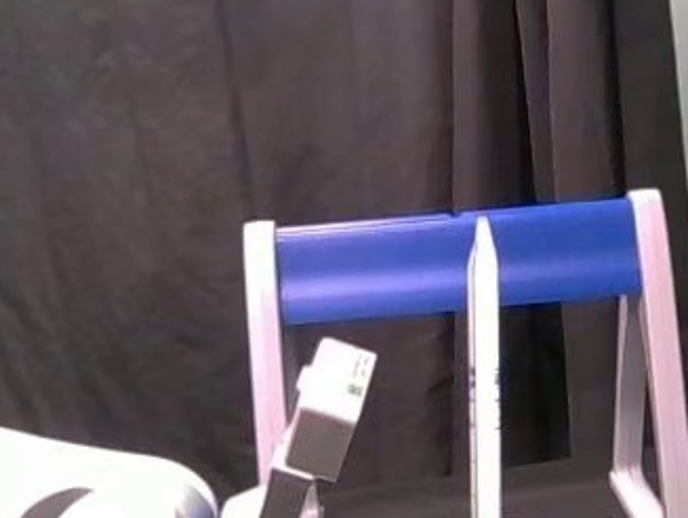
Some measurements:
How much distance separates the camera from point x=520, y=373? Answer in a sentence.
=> Measured from the camera, point x=520, y=373 is 1.112m away.
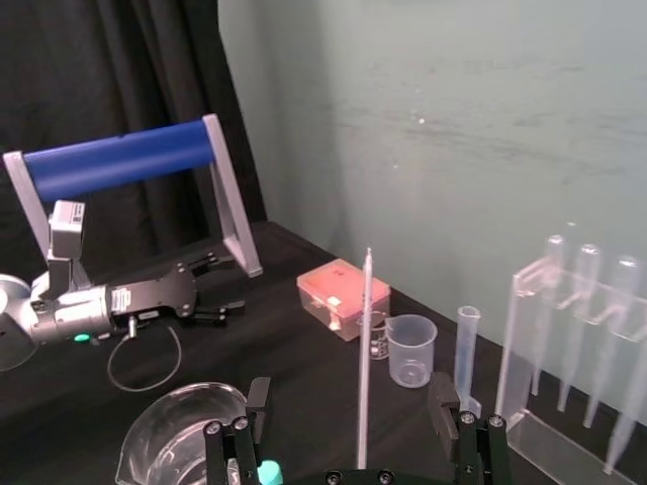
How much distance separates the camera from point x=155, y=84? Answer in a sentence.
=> Measured from the camera, point x=155, y=84 is 1.044m away.
